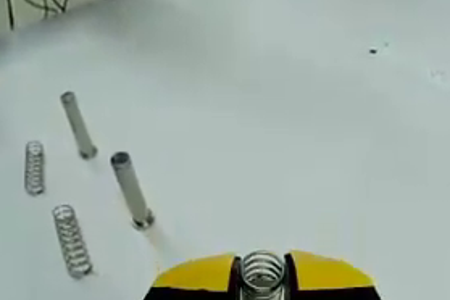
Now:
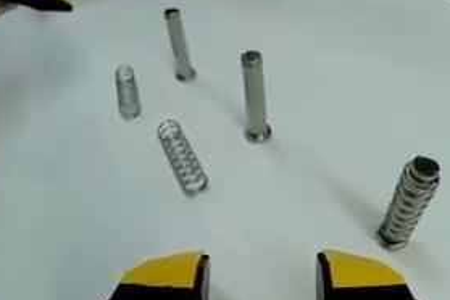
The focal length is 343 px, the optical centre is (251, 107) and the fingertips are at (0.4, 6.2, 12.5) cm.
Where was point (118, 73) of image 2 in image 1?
[28, 147]
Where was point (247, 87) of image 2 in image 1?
[122, 185]
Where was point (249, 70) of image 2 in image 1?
[120, 171]
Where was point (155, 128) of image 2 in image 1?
[51, 209]
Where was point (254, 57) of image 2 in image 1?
[124, 159]
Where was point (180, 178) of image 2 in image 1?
[69, 260]
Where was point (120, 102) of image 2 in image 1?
[26, 177]
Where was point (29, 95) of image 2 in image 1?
out of view
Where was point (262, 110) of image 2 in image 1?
[140, 203]
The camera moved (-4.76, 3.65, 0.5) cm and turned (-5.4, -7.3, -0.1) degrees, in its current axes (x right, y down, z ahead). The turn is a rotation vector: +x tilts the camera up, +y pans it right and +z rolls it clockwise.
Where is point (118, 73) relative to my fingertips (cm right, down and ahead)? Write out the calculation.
Same point in image 1: (28, 147)
Lens distortion: too large to triangulate
Depth ≈ 26.2 cm
Right of the camera ≈ -10.7 cm
Down from the camera ≈ -2.7 cm
Offset = (right, down, depth) − fingertips = (-10.7, -2.7, 26.2) − (0.4, 6.2, 12.5) = (-11.1, -8.9, 13.7) cm
Between the fingers? no
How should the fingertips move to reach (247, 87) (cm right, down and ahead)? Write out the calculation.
Same point in image 1: (122, 185)
Lens distortion: too large to triangulate
Depth ≈ 18.8 cm
Right of the camera = (x − centre x) × depth / focal length = (247 − 251) × 18.8 / 343 = -0.2 cm
Down from the camera = (y − centre y) × depth / focal length = (87 − 107) × 18.8 / 343 = -1.1 cm
Offset = (right, down, depth) − fingertips = (-0.2, -1.1, 18.8) − (0.4, 6.2, 12.5) = (-0.6, -7.3, 6.3) cm
Between the fingers? no
